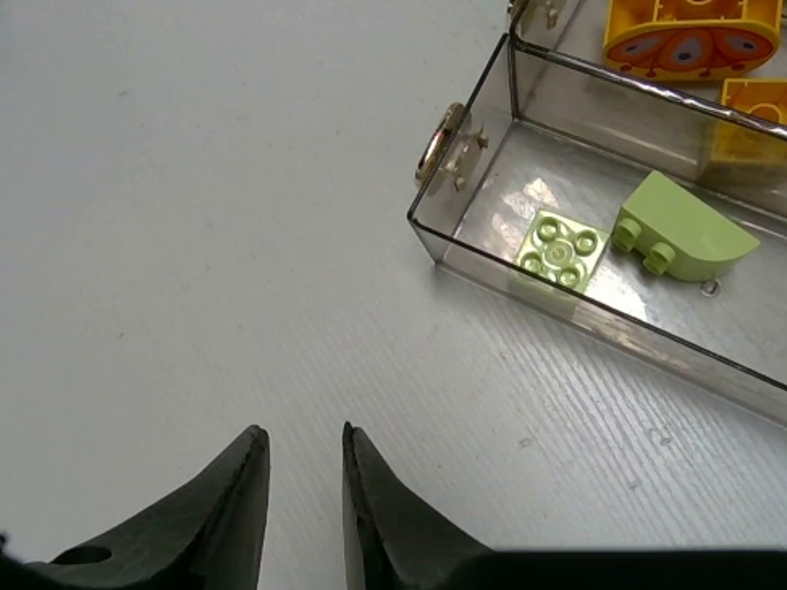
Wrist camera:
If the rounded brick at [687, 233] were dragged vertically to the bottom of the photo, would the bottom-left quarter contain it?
No
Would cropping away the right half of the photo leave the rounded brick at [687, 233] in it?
No
